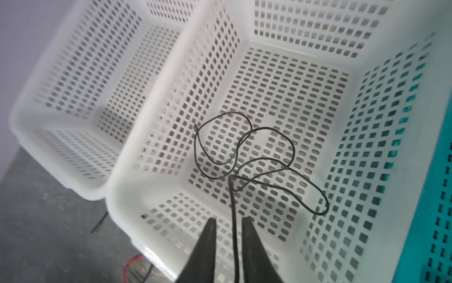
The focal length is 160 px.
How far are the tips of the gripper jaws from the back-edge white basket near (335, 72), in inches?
10.5
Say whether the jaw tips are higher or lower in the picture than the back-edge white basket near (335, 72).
lower
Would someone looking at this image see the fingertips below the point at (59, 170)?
yes
